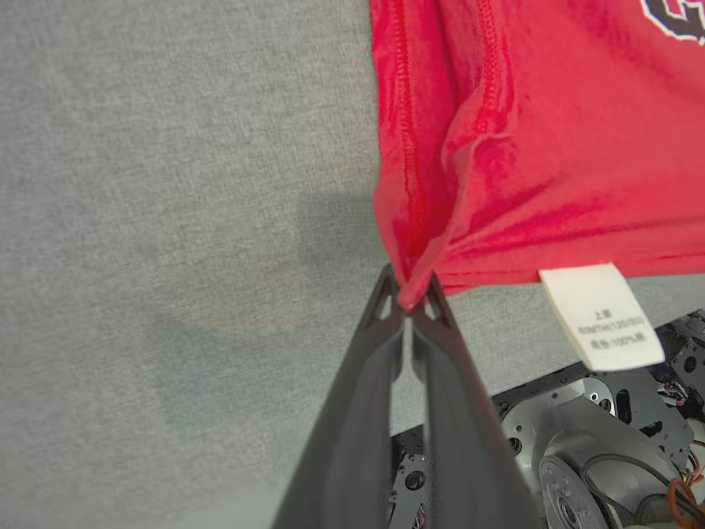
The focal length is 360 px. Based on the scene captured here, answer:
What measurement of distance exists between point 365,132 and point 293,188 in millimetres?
41

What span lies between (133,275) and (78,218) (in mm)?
31

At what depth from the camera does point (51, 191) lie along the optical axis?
0.156 metres

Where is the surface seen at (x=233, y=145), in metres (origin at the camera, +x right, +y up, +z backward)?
(-0.050, 0.051, -0.157)

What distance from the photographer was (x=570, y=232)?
0.527 ft

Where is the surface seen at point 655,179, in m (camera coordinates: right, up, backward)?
(0.155, 0.044, -0.163)

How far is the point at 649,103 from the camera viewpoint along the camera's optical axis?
0.158 metres

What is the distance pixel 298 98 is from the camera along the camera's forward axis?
6.10 inches

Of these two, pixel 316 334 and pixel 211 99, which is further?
pixel 316 334

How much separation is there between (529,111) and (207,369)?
0.636ft

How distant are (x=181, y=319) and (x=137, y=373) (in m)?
0.033

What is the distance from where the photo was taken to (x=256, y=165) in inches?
6.27

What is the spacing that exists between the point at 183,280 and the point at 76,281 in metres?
0.044

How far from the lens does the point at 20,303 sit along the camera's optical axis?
16.4cm

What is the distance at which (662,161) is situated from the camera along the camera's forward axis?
0.162 metres

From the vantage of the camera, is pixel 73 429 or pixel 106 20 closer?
pixel 106 20

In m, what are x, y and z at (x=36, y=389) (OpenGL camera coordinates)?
(-0.142, -0.056, -0.173)

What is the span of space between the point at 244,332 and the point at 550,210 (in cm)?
15.5

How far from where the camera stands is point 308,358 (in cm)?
18.4

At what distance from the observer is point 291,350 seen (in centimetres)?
18.2

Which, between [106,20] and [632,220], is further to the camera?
[632,220]
